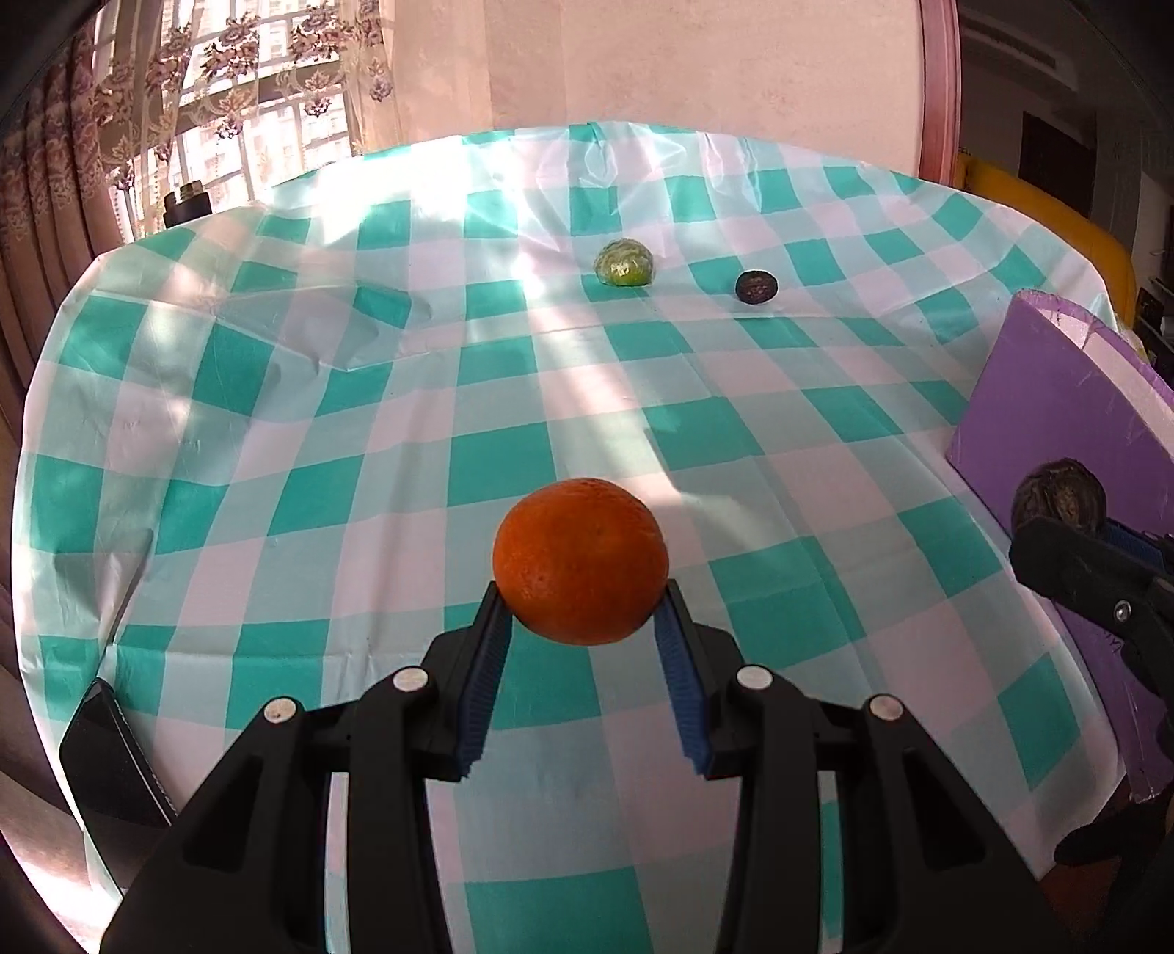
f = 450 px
(1) Moving the green-and-white checked cloth seen at (291, 412) away from the photo's centre by pulling: which side is the puller on, left or right?
Solution: left
(2) If you ran np.flipud on the photo, which side would the green-and-white checked cloth seen at (291, 412) appear on, right or left?
Solution: left
(3) If the orange seen at (580, 558) and the green fruit seen at (625, 263) were towed in a line straight toward the camera, would the green fruit seen at (625, 263) be in front?
Solution: no
(4) Suppose you tipped the photo onto its side so its top edge faced right. Which of the orange seen at (580, 558) or the green fruit seen at (625, 263) would sit nearer the right edge?
Solution: the green fruit
